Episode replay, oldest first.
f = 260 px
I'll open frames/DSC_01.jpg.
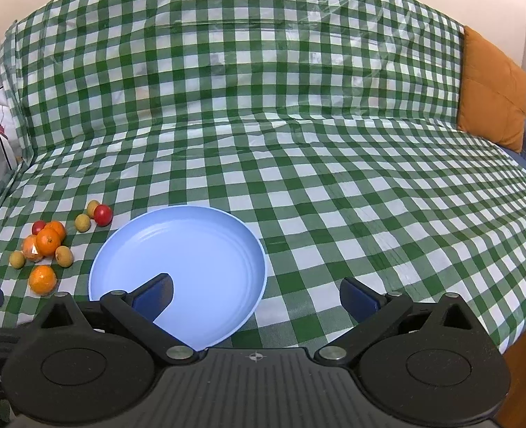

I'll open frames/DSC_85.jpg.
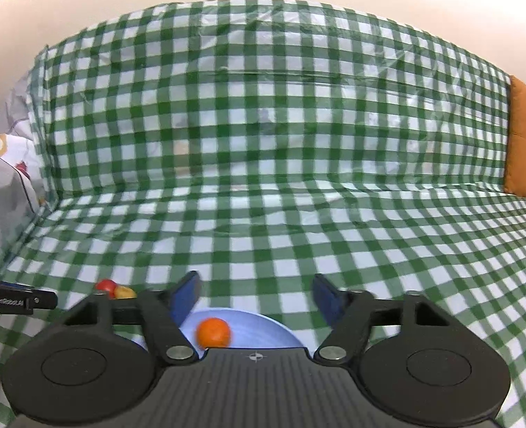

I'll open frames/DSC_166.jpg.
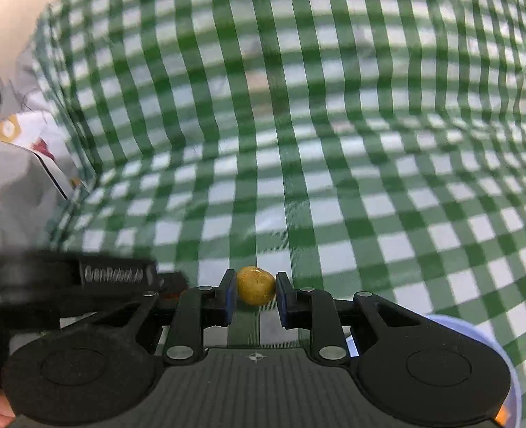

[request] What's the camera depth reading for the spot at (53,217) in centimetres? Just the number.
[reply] 32.0
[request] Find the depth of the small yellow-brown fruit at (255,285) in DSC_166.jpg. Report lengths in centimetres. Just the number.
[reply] 12.3
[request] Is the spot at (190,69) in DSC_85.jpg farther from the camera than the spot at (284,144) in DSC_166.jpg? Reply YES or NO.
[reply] YES
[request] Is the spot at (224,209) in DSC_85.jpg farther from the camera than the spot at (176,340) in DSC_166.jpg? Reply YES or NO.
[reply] YES
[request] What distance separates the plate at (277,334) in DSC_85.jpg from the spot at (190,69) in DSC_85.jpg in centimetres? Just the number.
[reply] 49.2
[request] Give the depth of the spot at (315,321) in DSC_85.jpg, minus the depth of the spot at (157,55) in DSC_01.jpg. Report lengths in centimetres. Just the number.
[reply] -18.4
